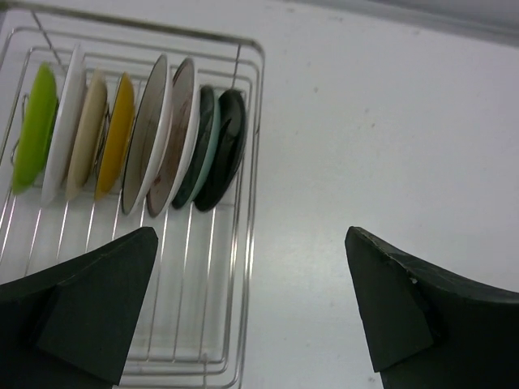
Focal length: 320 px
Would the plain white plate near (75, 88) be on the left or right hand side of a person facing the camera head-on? Right.
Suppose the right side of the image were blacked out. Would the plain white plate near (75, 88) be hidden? No.
